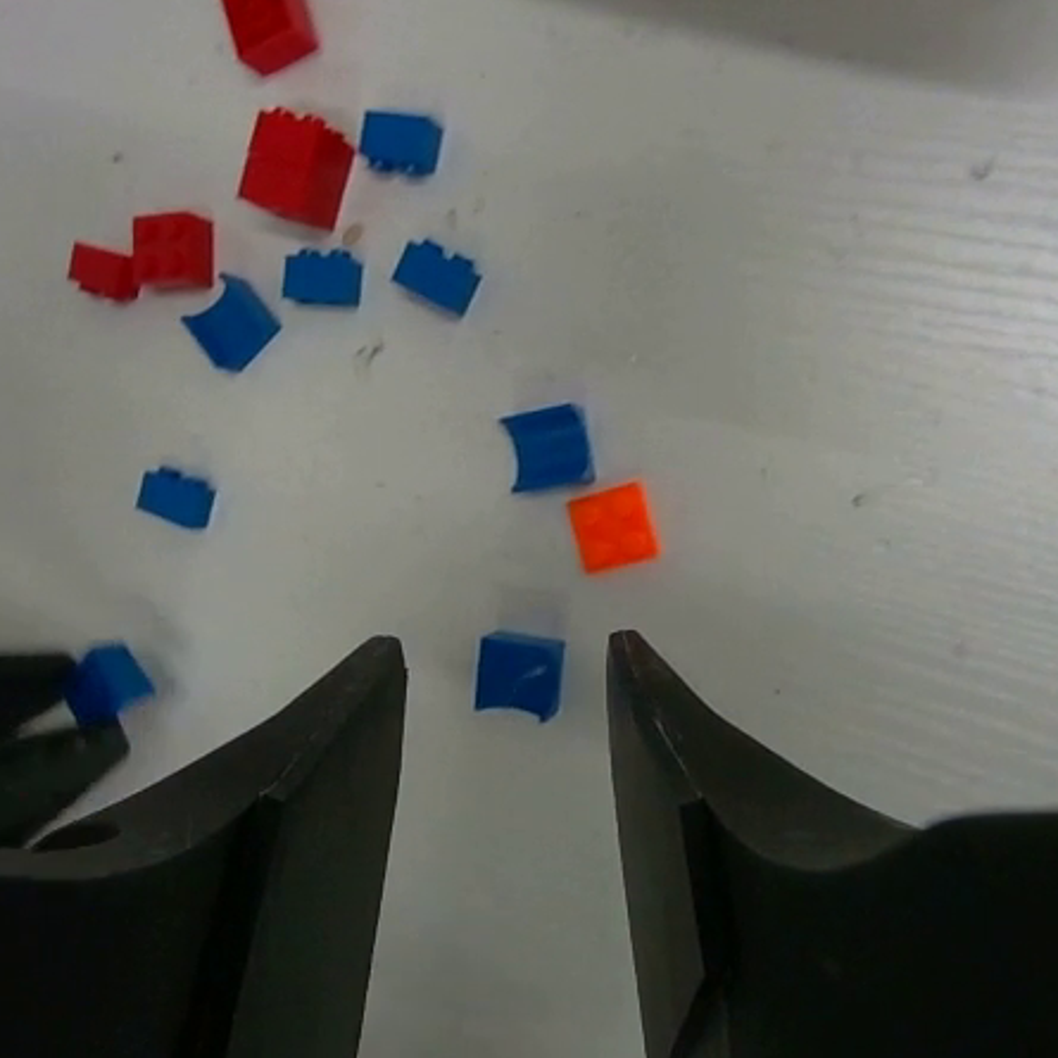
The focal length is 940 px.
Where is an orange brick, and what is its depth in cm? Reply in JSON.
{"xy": [614, 531], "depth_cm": 19.2}
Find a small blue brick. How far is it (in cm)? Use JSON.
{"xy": [441, 276], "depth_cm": 19.8}
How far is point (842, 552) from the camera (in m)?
0.180
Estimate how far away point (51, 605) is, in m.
0.243
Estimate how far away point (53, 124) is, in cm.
23.6
